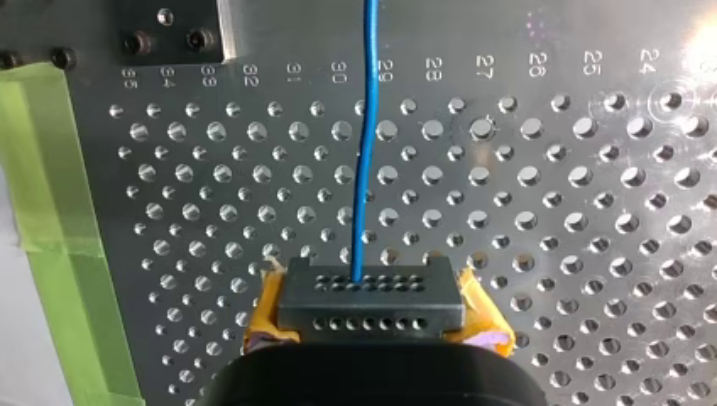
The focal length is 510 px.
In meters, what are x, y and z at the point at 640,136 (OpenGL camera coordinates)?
(0.110, 0.032, -0.202)

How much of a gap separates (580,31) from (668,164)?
0.064 m

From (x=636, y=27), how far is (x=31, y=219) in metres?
0.303

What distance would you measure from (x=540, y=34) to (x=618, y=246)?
95mm

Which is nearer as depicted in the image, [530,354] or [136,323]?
[530,354]

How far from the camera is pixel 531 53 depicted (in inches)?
7.84

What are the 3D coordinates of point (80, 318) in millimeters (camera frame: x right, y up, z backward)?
(-162, -59, -295)

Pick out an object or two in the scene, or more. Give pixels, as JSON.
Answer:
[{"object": "blue cable", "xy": [364, 153]}]

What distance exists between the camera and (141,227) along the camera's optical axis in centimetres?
26.6

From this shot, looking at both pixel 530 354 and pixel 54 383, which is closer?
pixel 530 354

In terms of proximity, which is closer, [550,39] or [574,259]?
[550,39]

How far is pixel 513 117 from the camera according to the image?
20.9 cm

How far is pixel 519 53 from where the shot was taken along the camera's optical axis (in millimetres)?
200

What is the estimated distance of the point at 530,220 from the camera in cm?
22.3

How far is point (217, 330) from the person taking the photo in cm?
27.8

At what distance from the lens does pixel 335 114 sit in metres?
0.223

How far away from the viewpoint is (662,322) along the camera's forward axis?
226 mm

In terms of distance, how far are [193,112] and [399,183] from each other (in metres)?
0.101
